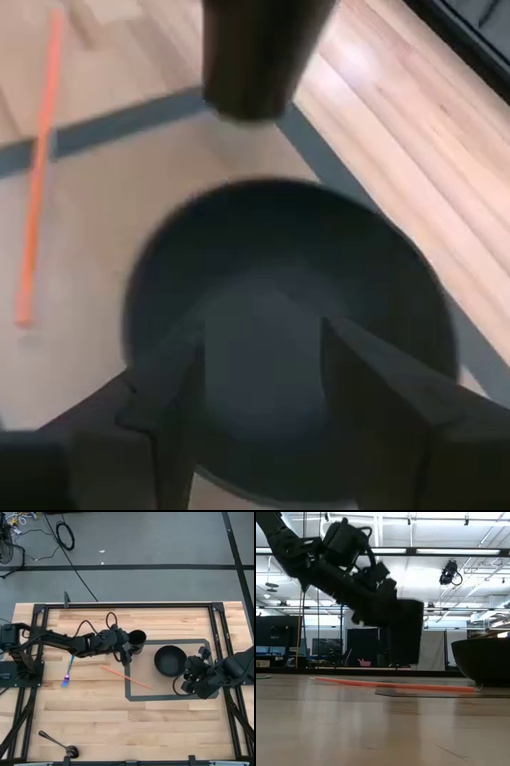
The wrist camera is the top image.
side shift to align with the bowl @ 286,268 (inches; count right as positive) = 1.0
distance camera to the bowl @ 286,268 (inches) = 10.3
